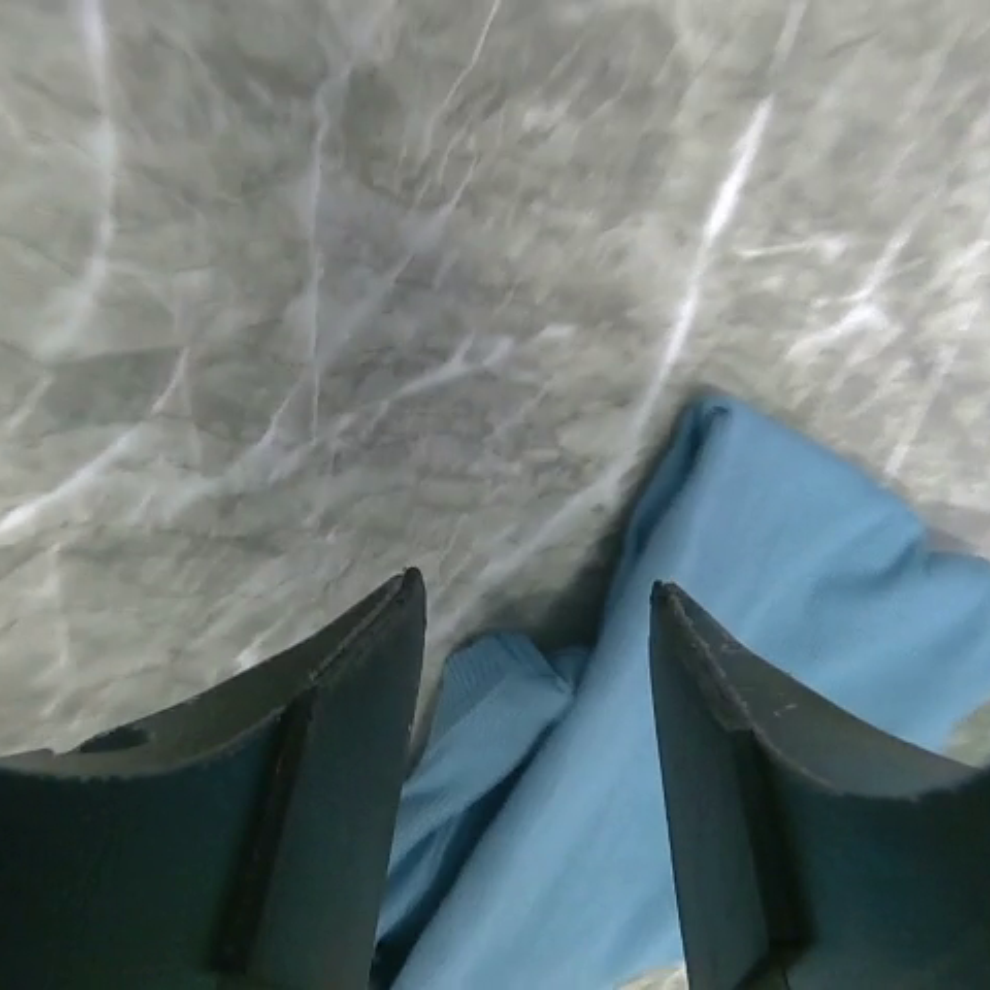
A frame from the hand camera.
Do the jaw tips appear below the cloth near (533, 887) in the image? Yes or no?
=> No
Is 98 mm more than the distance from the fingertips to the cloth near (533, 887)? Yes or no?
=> No
